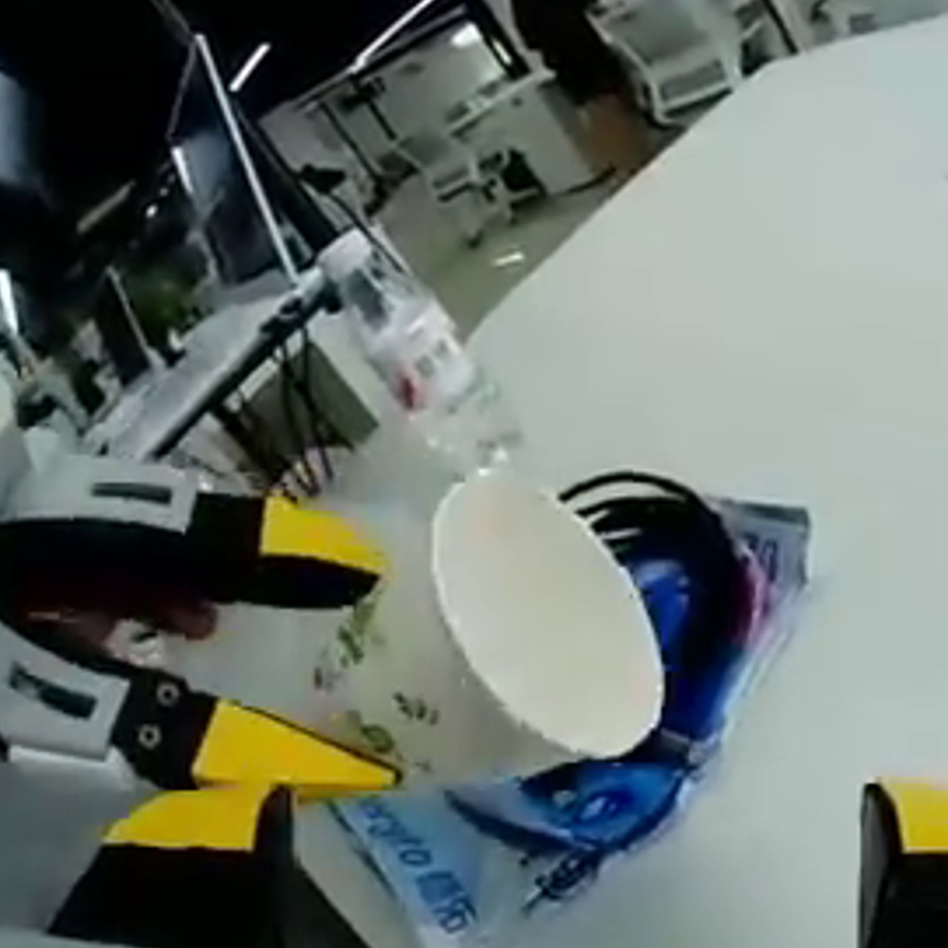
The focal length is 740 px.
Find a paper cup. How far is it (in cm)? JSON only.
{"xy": [501, 659], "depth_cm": 14.8}
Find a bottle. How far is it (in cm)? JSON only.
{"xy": [407, 341], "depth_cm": 43.0}
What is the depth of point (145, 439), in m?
0.565
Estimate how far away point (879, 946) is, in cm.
7.4
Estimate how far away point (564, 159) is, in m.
4.220
